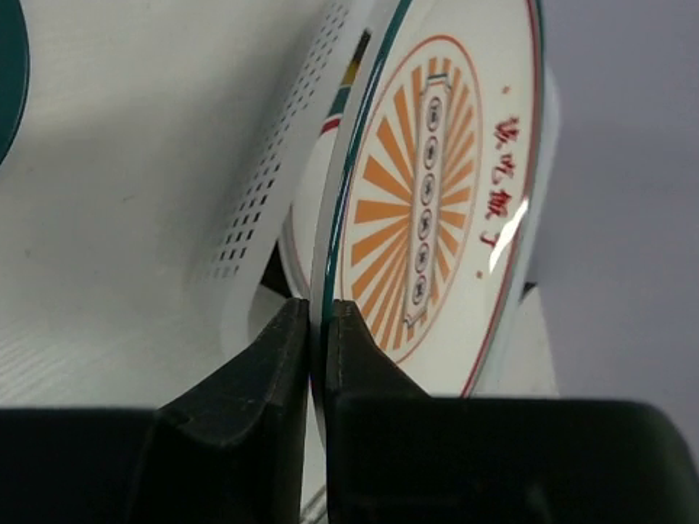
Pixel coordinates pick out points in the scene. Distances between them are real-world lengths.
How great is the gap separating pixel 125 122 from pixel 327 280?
0.222m

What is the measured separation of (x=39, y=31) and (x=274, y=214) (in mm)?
150

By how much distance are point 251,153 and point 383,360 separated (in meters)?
0.275

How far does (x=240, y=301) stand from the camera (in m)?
0.253

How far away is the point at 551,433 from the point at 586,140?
0.619 metres

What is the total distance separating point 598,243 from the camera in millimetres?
640

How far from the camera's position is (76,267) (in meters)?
0.295

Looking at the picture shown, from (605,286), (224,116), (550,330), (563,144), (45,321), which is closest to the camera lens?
(45,321)

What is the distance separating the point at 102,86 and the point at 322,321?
23.5cm

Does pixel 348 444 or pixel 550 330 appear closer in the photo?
pixel 348 444

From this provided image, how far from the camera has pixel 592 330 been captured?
0.703 metres

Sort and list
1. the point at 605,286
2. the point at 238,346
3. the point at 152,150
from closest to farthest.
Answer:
1. the point at 238,346
2. the point at 152,150
3. the point at 605,286

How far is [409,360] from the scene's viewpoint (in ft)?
0.686

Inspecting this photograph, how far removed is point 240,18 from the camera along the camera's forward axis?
360mm

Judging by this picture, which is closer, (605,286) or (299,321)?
(299,321)

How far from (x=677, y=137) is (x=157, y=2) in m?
0.473

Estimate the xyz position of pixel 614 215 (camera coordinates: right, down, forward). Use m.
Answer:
(0.286, -0.050, 0.612)

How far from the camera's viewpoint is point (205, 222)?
0.353 meters

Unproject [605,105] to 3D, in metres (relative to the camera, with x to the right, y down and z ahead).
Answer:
(0.254, -0.156, 0.559)

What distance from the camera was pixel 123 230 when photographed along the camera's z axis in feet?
1.027

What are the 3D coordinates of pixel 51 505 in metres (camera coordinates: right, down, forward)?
(-0.016, 0.013, 0.031)

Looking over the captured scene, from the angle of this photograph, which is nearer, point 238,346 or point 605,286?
point 238,346

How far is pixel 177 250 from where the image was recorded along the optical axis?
33.9cm
